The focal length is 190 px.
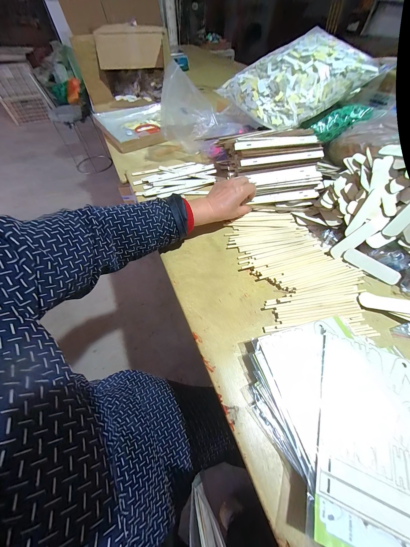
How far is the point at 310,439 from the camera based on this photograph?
0.719 feet

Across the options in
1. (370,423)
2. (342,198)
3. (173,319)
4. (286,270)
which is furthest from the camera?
(173,319)

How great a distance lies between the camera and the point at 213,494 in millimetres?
701

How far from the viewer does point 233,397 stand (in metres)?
0.265

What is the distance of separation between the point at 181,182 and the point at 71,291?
0.401 meters

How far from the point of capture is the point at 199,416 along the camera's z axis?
0.406 meters

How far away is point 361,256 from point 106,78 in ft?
4.395

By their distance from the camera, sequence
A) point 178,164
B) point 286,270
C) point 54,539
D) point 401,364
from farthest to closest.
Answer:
point 178,164, point 286,270, point 401,364, point 54,539

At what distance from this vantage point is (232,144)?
0.500m

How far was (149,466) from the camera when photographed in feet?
0.986

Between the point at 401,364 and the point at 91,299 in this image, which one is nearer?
the point at 401,364

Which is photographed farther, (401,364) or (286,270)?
(286,270)

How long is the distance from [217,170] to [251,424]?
2.016ft

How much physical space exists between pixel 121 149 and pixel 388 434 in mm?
897

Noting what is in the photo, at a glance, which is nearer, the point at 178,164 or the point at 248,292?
the point at 248,292

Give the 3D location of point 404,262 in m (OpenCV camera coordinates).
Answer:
(0.384, -0.022, 0.365)

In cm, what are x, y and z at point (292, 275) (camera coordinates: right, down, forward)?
(16.9, 0.4, 36.6)

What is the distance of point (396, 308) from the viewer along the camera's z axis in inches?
12.83

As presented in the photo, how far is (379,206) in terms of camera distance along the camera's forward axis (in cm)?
39.6

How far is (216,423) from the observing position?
1.339ft

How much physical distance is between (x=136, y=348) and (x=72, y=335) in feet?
1.099

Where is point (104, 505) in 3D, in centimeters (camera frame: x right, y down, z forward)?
(-8.0, 18.5, 15.1)

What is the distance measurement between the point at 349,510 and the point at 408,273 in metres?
0.377
